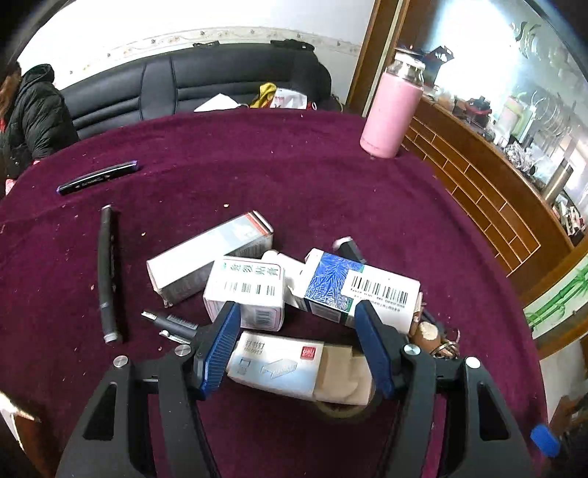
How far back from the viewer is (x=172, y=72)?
2.372 feet

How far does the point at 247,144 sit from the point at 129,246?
0.667 feet

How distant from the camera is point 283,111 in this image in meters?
0.374

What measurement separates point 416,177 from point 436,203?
0.057 metres

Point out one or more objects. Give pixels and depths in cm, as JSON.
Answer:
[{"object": "staple box", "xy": [276, 364], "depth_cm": 11.3}]

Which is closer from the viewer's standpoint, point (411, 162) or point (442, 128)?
point (411, 162)

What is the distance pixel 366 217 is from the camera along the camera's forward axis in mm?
233

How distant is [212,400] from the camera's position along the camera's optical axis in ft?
0.368

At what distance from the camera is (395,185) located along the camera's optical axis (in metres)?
0.286

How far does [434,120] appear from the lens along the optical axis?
66.9 cm

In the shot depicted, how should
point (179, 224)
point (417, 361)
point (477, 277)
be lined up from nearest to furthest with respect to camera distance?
1. point (417, 361)
2. point (179, 224)
3. point (477, 277)

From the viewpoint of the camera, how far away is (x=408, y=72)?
0.704ft

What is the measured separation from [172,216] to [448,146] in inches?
36.23

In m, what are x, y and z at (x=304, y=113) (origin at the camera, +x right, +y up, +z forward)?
(0.019, 0.263, 0.382)

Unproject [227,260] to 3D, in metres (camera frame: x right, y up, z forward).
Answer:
(-0.042, -0.007, 0.138)

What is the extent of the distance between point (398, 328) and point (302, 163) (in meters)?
0.231

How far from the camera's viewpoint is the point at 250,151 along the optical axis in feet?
0.894

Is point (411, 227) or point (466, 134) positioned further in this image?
point (466, 134)
